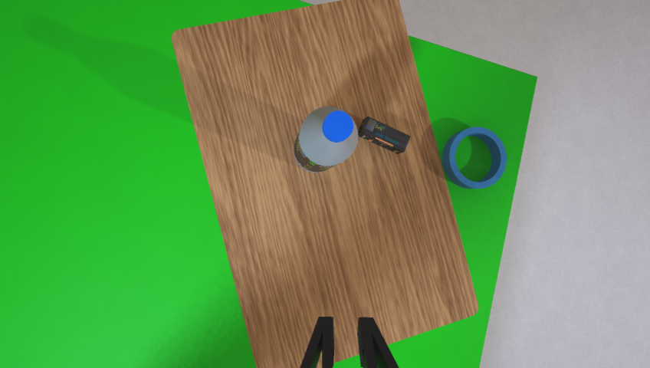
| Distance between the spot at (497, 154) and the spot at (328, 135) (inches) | 13.5 inches |
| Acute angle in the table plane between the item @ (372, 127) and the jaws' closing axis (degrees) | 22 degrees |
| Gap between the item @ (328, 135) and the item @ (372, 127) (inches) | 1.3 inches |
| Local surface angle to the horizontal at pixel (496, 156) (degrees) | 90 degrees |
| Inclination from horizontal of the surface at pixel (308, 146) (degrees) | 62 degrees |
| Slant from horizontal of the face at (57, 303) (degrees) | 0 degrees |
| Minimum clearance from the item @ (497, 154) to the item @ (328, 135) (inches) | 6.6 inches |
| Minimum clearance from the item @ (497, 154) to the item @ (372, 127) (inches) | 2.7 inches |
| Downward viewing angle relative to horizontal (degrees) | 81 degrees |
